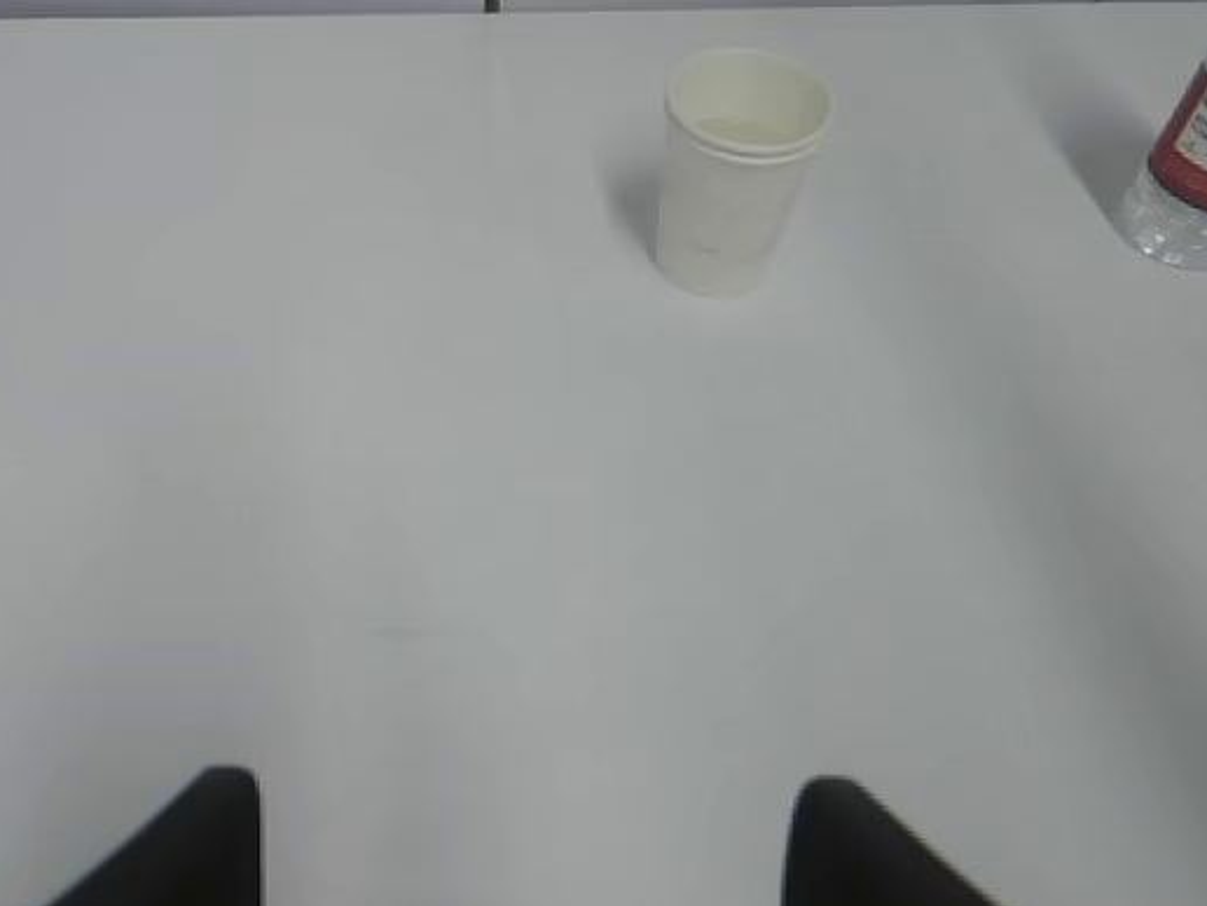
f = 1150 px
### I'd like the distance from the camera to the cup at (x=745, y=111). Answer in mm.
513 millimetres

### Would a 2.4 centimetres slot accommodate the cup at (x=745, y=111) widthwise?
no

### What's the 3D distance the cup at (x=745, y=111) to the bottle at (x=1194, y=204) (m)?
0.216 metres

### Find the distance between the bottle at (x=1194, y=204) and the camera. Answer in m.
0.536 metres

